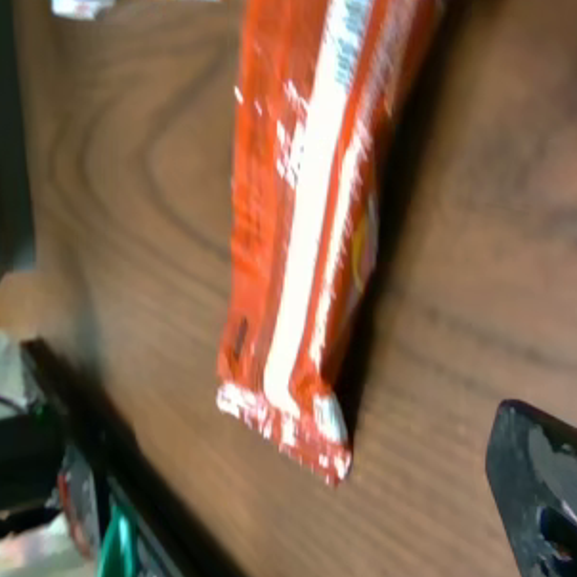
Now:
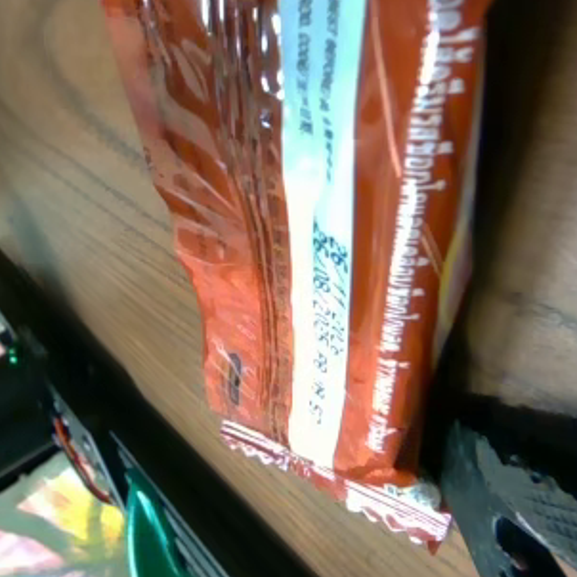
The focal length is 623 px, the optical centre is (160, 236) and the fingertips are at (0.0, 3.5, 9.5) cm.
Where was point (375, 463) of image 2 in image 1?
[311, 375]
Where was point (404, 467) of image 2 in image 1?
[326, 380]
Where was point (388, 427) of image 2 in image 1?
[323, 338]
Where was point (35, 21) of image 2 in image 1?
[145, 144]
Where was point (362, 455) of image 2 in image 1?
[305, 367]
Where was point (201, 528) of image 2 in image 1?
[168, 544]
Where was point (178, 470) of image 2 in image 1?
[159, 510]
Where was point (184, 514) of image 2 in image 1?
[156, 534]
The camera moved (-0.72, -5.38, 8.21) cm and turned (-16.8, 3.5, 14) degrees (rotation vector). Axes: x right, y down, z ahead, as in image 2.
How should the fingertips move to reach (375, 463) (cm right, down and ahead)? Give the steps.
In image 1: (311, 375)
Lens distortion: small
Without the rotation = (311, 375) rotated by (16.8, -3.5, -14) degrees = (276, 156)
Shift in y = 156 − 463 = -307 px
Pixels from centre = 156 − 236 = -80 px
Depth = (focal length × move down − pixels from centre × move ahead) / shift = (623 × (-5.38) − (-80) × 8.21) / (-307) = (-3351.74 − (-656.8)) / (-307) = -2694.94 / (-307) = 8.8 cm
Right of the camera = (x − centre x) × depth / focal length = (375 − 160) × 8.8 / 623 = 3.0 cm
Down from the camera = (y − centre y) × depth / focal length = (463 − 236) × 8.8 / 623 = 3.2 cm
Offset = (right, down, depth) − fingertips = (3.0, 3.2, 8.8) − (0.0, 3.5, 9.5) = (3.0, -0.3, -0.7) cm
Would the fingertips close on that exact spot? maybe
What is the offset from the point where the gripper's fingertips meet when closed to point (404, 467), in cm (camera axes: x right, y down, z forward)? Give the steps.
In image 1: (326, 380)
Lens distortion: small
Without the rotation = (326, 380) rotated by (16.8, -3.5, -14) degrees = (291, 157)
Shift in y = 157 − 467 = -310 px
Pixels from centre = 157 − 236 = -79 px
Depth = (focal length × move down − pixels from centre × move ahead) / shift = (623 × (-5.38) − (-79) × 8.21) / (-310) = (-3351.74 − (-648.59)) / (-310) = -2703.15 / (-310) = 8.7 cm
Right of the camera = (x − centre x) × depth / focal length = (404 − 160) × 8.7 / 623 = 3.4 cm
Down from the camera = (y − centre y) × depth / focal length = (467 − 236) × 8.7 / 623 = 3.2 cm
Offset = (right, down, depth) − fingertips = (3.4, 3.2, 8.7) − (0.0, 3.5, 9.5) = (3.4, -0.3, -0.8) cm
Would the fingertips close on that exact spot? maybe
